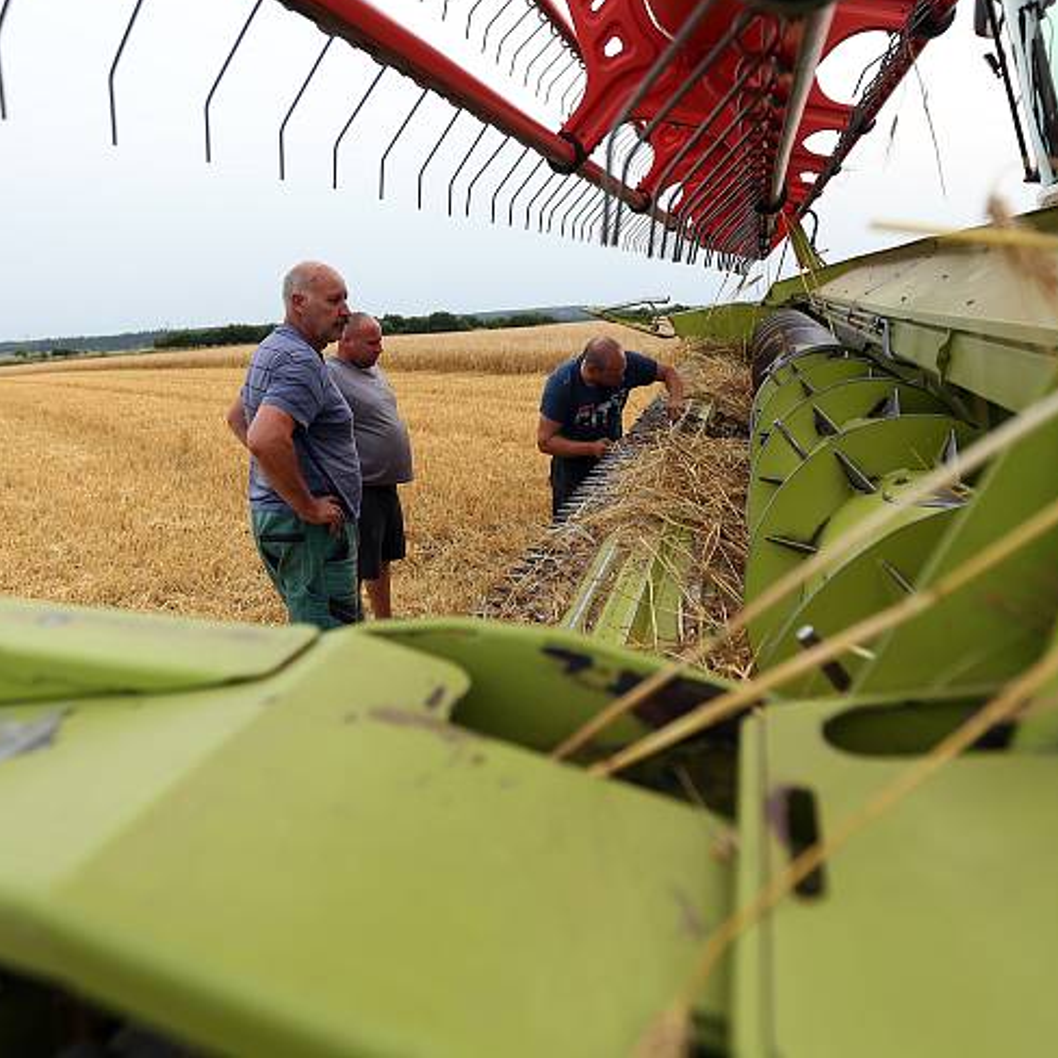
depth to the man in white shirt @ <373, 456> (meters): 4.74
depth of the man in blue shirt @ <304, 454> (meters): 3.90
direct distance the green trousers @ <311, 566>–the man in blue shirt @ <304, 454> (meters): 0.45
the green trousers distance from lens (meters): 4.02
